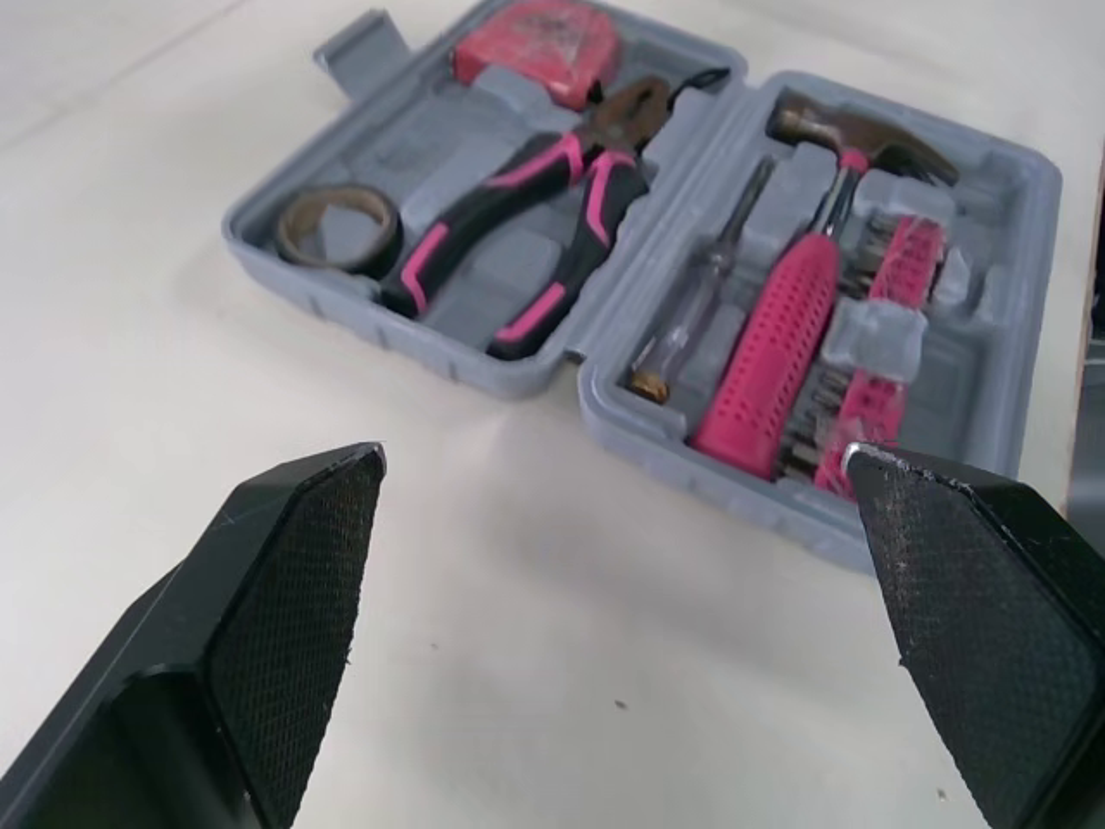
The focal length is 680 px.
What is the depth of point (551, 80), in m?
0.276
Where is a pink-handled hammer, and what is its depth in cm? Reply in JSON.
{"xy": [786, 330], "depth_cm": 21.5}
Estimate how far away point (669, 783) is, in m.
0.158
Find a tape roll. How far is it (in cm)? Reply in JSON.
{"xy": [340, 223], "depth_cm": 23.5}
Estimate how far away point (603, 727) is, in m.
0.163
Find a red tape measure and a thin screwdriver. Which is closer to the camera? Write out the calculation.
Red tape measure: pixel (537, 35), depth: about 28.7 cm
Thin screwdriver: pixel (700, 285), depth: about 22.9 cm
Compare the depths: 22.9 < 28.7
Closer to the camera: thin screwdriver
